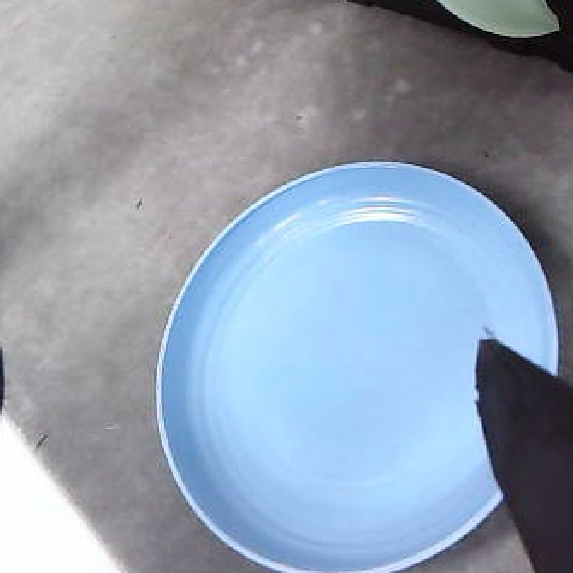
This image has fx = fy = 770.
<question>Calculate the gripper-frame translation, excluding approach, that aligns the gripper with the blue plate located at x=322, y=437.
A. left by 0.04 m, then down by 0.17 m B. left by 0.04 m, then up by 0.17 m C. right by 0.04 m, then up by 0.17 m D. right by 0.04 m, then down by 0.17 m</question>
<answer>D. right by 0.04 m, then down by 0.17 m</answer>
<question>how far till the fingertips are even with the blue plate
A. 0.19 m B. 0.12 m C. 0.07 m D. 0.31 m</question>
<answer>A. 0.19 m</answer>
